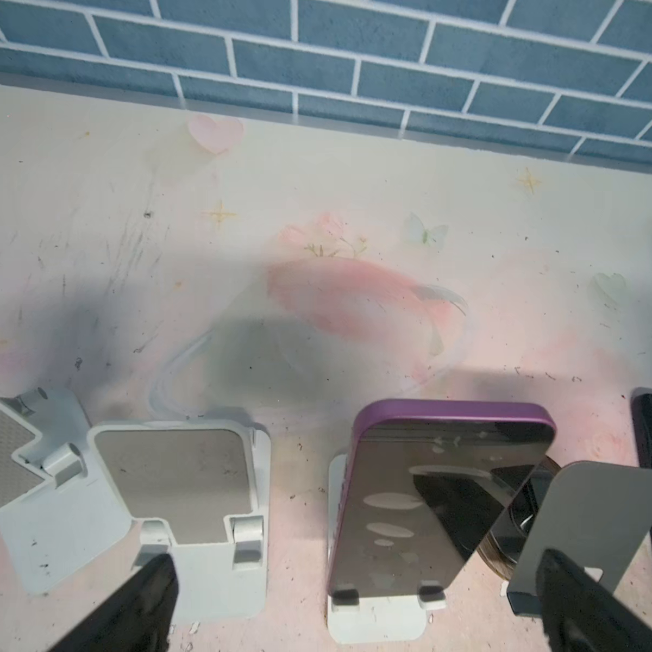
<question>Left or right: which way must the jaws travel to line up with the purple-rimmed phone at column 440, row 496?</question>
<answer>Right</answer>
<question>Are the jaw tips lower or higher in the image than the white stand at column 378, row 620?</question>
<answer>Higher</answer>
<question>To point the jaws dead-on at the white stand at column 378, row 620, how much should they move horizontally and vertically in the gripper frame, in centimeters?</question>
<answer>Right 1.5 cm / down 16.7 cm</answer>
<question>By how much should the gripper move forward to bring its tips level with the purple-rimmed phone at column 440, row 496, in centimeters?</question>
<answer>3.9 cm</answer>
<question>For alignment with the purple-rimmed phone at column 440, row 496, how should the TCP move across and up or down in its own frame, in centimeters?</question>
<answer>Right 3.2 cm / down 2.3 cm</answer>
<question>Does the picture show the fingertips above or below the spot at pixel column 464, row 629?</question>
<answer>Above</answer>
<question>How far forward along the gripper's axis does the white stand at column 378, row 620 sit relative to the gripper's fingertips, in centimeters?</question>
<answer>7.6 cm</answer>
